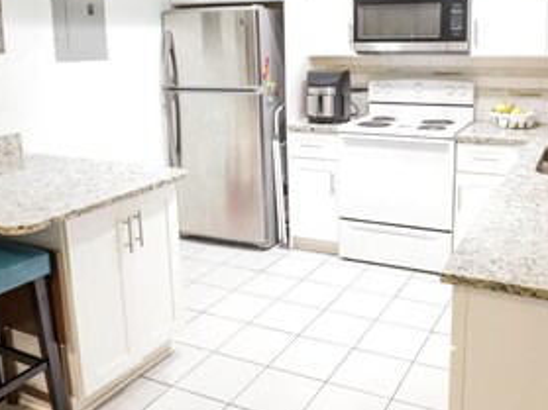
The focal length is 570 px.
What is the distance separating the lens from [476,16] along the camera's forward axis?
316 cm

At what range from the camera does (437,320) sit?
2.94 m

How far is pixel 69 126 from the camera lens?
3371 mm

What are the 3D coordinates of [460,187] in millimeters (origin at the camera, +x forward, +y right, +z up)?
(3179, 1077, 107)

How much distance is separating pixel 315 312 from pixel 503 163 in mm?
1302

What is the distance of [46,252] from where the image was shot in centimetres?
216

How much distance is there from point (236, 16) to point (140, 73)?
771mm

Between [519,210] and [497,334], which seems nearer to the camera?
[497,334]

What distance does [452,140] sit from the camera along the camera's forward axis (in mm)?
3130

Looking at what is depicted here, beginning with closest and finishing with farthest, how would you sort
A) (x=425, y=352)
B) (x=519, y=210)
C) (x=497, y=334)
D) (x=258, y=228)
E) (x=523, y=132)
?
(x=497, y=334) → (x=519, y=210) → (x=425, y=352) → (x=523, y=132) → (x=258, y=228)

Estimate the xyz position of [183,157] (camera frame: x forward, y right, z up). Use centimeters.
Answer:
(403, -61, 34)

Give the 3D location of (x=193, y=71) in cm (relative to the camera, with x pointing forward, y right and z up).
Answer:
(379, -53, 90)

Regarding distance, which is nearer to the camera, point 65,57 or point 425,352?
point 425,352

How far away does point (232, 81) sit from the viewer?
3644 mm

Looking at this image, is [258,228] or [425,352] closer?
[425,352]

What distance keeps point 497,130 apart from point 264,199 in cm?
155

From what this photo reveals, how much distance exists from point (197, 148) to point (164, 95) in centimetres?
43

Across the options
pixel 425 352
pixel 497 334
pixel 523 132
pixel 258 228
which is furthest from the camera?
pixel 258 228

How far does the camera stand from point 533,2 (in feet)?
9.81

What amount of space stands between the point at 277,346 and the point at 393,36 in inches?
75.3

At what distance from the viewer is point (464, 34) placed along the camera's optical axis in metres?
3.12

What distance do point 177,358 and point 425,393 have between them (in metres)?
1.13

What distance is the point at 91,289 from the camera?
229 cm
